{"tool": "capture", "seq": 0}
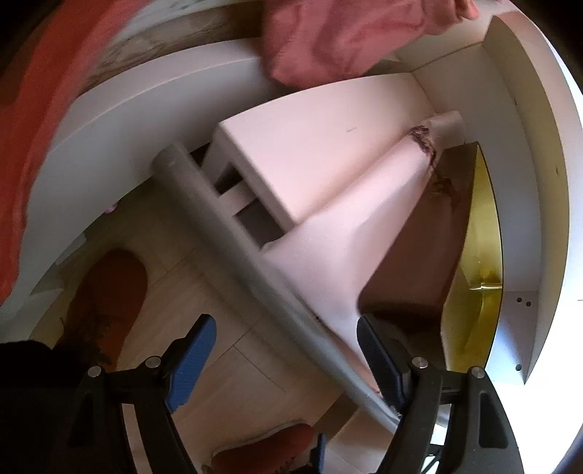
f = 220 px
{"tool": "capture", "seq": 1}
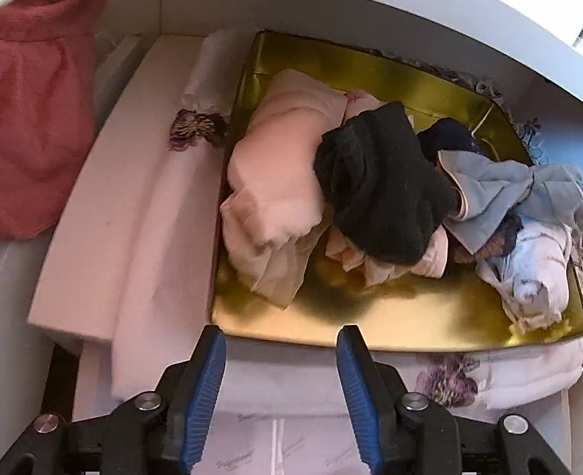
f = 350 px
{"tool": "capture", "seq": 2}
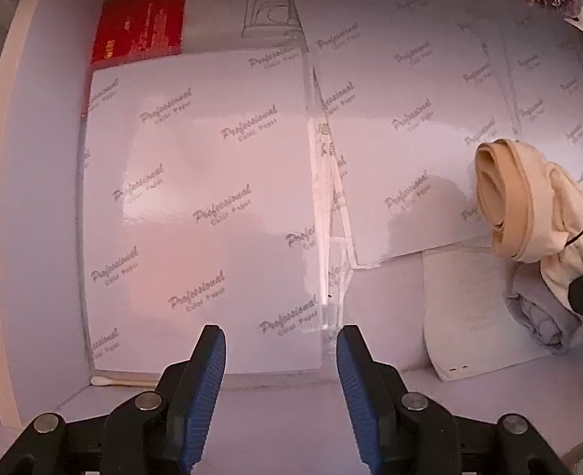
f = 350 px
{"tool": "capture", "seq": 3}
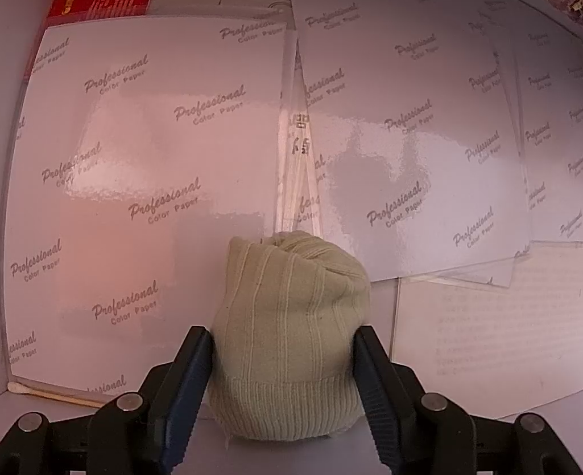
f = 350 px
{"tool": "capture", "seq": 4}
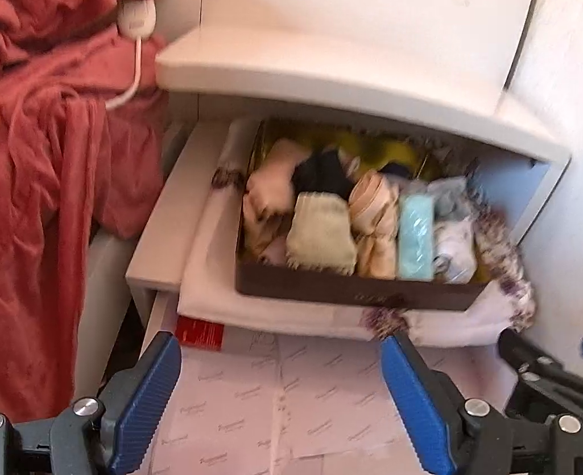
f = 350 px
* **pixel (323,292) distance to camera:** 34.1 cm
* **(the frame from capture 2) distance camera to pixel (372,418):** 7.4 cm
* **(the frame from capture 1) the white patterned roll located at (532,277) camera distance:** 19.4 cm
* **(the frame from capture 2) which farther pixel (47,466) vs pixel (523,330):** Pixel (523,330)
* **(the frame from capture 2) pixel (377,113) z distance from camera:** 19.7 cm
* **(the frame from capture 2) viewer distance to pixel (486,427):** 6.8 cm
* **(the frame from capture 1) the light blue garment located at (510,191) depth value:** 20.0 cm
